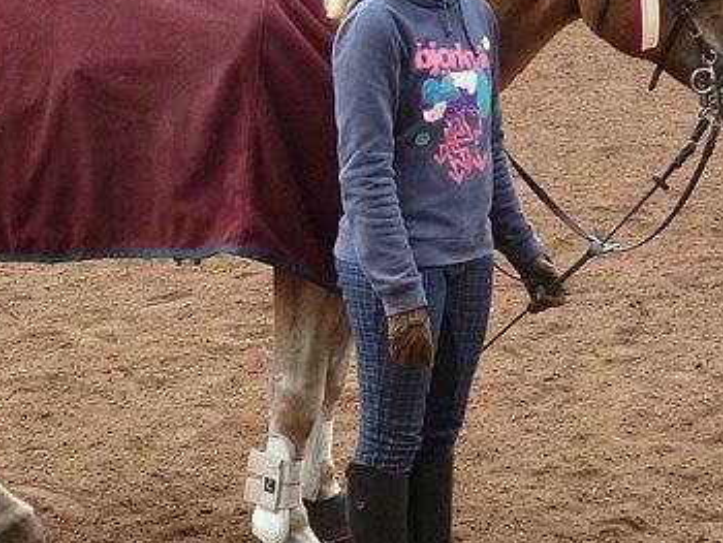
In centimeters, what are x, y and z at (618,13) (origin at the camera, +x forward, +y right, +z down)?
(385, 57, -57)

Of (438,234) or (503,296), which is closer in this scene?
(438,234)

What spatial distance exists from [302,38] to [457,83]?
0.53 metres

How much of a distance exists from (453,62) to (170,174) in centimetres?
78

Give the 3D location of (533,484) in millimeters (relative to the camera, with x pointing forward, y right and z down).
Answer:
(4799, 472, 581)

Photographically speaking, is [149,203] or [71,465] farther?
[71,465]

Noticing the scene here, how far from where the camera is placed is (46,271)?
6951 millimetres

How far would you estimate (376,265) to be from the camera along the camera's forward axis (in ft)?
10.6

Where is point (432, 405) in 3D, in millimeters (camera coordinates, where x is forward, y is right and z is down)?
(3604, 147, 276)

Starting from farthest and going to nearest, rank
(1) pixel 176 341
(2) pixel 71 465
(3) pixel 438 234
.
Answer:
1. (1) pixel 176 341
2. (2) pixel 71 465
3. (3) pixel 438 234

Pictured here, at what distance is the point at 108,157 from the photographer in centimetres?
386

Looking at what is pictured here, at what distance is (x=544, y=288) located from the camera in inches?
149

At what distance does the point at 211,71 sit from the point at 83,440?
1779 millimetres

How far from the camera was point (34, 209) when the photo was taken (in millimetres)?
3901

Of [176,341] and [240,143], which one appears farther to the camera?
[176,341]

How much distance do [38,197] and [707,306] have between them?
10.3ft

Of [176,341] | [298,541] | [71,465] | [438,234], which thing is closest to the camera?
[438,234]

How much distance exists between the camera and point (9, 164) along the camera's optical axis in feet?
12.8

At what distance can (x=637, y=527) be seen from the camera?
4.49m

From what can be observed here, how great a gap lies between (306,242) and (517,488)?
51.7 inches

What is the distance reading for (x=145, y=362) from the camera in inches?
230

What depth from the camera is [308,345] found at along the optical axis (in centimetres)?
388

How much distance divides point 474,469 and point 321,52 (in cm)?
158
